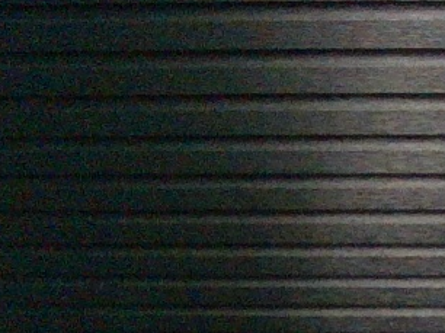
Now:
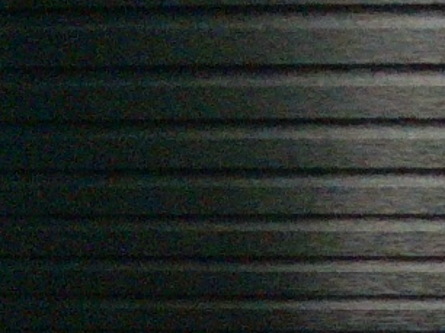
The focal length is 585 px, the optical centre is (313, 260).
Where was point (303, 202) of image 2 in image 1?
[307, 35]
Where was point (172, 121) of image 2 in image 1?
out of view
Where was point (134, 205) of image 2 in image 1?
[152, 40]
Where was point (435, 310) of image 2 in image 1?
[431, 147]
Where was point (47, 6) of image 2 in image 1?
out of view
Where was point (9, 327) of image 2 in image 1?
[36, 170]
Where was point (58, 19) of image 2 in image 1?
out of view
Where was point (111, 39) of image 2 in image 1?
out of view
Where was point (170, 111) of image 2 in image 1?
out of view
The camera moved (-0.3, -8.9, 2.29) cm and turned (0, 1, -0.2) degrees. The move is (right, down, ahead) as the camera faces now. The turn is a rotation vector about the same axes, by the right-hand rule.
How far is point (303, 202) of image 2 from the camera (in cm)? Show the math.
Match in image 1: (307, 35)
Lens distortion: small
Without the rotation = (307, 35) rotated by (0, -1, 0.2) degrees = (298, 35)
Shift in y = 35 − 202 = -167 px
Pixels from centre = 35 − 260 = -225 px
Depth = (focal length × move down − pixels from centre × move ahead) ÷ shift = (585 × (-8.9) − (-225) × 2.29) ÷ (-167) = (-5206.5 − (-515.25)) ÷ (-167) = -4691.25 ÷ (-167) = 28.1 cm
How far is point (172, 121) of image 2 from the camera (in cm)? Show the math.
Match in image 1: out of view, so can't triangulate
Depth by eye ≈ 25.9 cm
